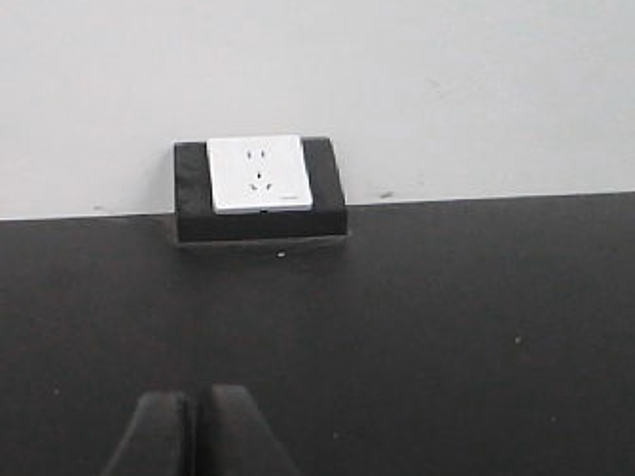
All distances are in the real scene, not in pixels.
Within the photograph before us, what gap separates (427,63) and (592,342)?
1.135 ft

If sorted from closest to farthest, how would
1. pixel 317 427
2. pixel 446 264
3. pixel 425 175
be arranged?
pixel 317 427 < pixel 446 264 < pixel 425 175

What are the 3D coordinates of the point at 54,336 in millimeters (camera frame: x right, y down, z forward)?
(-178, 67, 620)

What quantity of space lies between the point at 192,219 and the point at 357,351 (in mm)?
241

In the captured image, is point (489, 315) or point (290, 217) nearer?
point (489, 315)

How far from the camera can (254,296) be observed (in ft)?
2.27

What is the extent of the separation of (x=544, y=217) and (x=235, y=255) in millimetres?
290

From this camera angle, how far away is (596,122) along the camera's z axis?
3.059ft

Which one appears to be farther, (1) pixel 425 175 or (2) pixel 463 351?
(1) pixel 425 175

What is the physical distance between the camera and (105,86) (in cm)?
83.6

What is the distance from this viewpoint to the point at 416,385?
569 millimetres

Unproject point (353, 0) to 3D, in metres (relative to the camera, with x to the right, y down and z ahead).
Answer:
(0.032, -0.214, 0.852)

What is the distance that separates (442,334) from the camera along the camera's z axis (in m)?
0.64

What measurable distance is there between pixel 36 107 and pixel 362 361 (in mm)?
416

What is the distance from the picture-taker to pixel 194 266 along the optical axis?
2.457ft

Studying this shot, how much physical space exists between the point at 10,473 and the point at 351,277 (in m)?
0.33

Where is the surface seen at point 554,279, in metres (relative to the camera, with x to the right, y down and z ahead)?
(0.175, 0.031, 0.736)

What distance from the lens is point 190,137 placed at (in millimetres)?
867

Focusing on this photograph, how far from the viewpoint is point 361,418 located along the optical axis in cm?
53.3

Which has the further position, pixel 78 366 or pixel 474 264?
pixel 474 264

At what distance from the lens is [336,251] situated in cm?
78.8

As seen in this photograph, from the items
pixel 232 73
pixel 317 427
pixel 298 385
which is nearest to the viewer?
pixel 317 427

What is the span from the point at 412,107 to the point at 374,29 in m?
0.08
